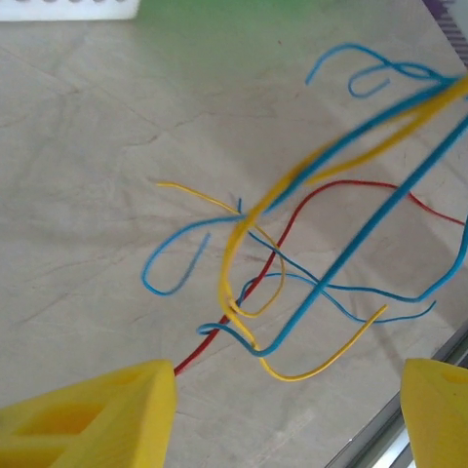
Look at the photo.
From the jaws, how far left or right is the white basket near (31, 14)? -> 6.2 in to the left
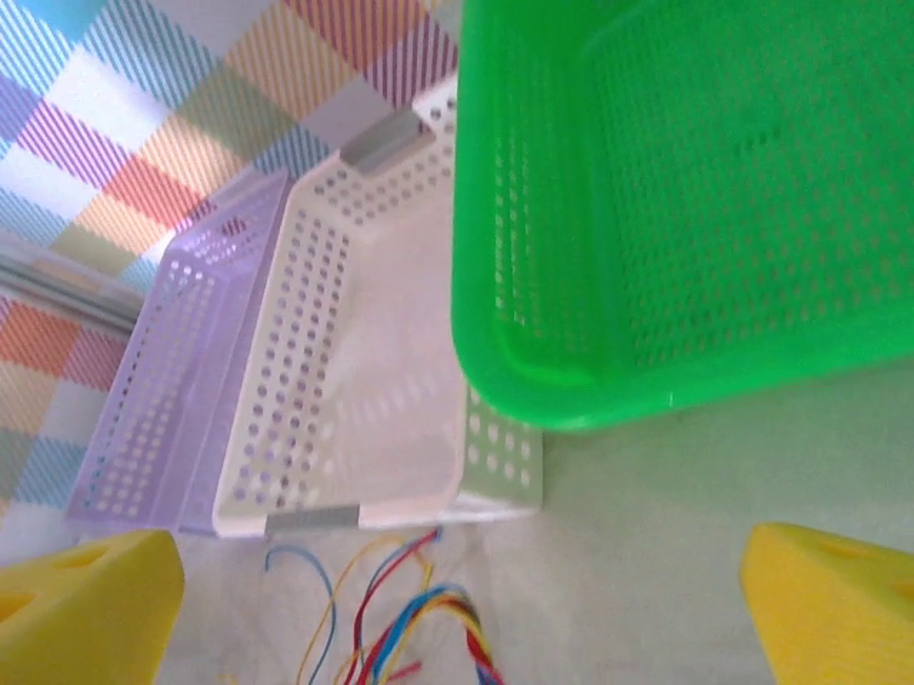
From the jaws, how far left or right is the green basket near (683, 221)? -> 5.0 in to the right
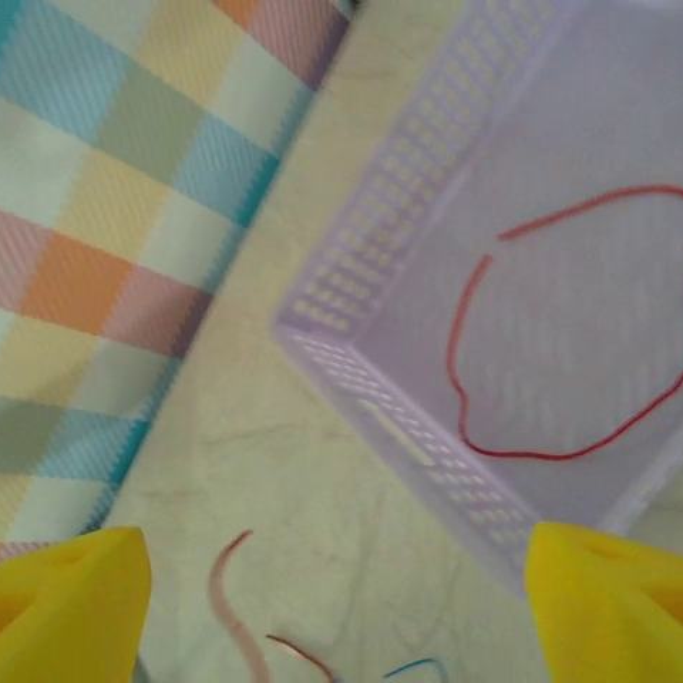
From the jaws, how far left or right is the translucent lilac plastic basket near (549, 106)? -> 6.0 in to the right
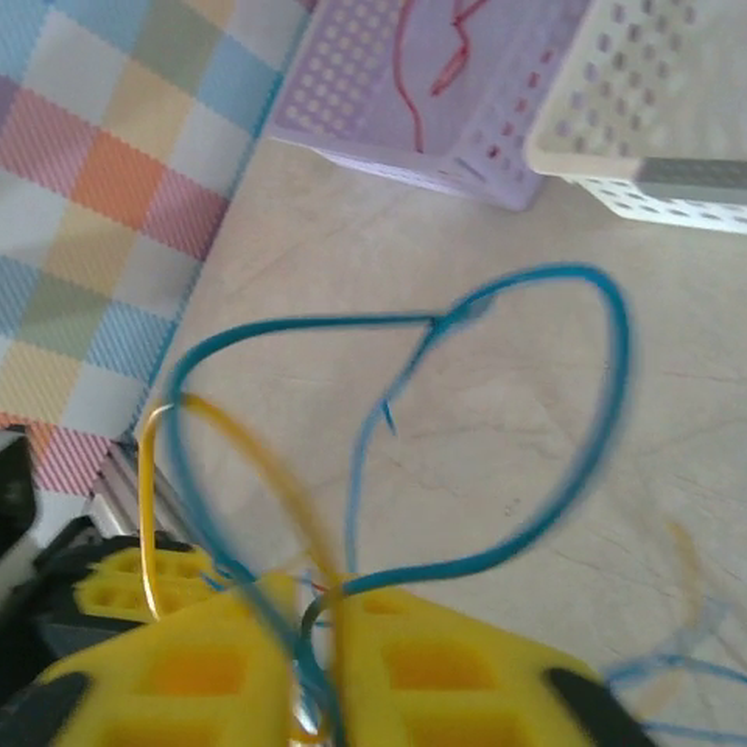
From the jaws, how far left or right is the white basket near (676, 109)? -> 7.8 in to the right
